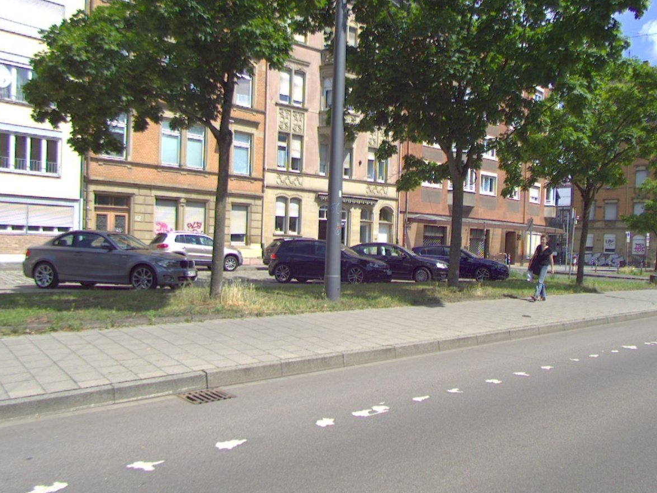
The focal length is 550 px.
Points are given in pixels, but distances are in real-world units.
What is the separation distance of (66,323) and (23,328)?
53 cm

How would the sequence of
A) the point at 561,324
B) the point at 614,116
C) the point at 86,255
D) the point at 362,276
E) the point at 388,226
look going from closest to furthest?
the point at 561,324
the point at 86,255
the point at 362,276
the point at 614,116
the point at 388,226

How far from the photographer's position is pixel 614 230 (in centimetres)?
6013

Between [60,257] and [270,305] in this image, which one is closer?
[270,305]

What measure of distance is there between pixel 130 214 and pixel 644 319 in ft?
70.1

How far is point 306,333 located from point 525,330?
440cm

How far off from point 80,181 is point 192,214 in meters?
5.52

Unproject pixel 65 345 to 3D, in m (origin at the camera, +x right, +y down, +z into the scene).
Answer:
(-3.26, 1.19, 6.93)

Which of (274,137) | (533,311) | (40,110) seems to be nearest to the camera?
(40,110)

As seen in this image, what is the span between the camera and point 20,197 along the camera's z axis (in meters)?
23.0

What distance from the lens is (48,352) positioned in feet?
21.7

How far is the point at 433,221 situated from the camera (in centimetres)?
3636

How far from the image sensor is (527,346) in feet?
29.3

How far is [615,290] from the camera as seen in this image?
722 inches

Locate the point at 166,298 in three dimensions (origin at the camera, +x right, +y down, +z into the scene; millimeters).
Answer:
(-3228, 992, 11102)

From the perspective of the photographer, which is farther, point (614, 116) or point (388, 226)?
point (388, 226)

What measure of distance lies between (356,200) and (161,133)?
12418 millimetres

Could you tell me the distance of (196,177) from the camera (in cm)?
2797

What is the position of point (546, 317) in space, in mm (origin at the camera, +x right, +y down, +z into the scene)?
(4500, 1418, 11323)

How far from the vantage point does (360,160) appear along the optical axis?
3436cm

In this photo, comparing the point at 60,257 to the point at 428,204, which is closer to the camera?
the point at 60,257

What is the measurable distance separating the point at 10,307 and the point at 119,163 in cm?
1742

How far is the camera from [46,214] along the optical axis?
930 inches
